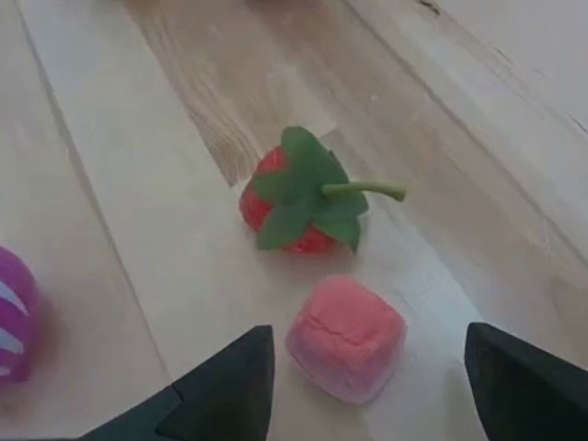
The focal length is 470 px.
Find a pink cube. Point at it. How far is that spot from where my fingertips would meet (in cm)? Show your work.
Where the fingertips would meet: at (373, 341), depth: about 10.9 cm
Pink cube: at (346, 335), depth: about 11.1 cm
Forward = object depth - fingertip depth = 11.1 - 10.9 = 0.2 cm
Right of the fingertips: about -0.6 cm
Down from the fingertips: about -0.1 cm
Total distance = sqrt(forward^2 + right^2 + down^2) = sqrt(0.2^2 + (-0.6)^2 + (-0.1)^2) = 0.6 cm
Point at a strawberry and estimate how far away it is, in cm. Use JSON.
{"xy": [297, 194], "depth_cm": 12.3}
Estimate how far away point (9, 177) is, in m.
0.178
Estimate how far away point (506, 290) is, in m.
0.134
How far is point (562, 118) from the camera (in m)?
0.153
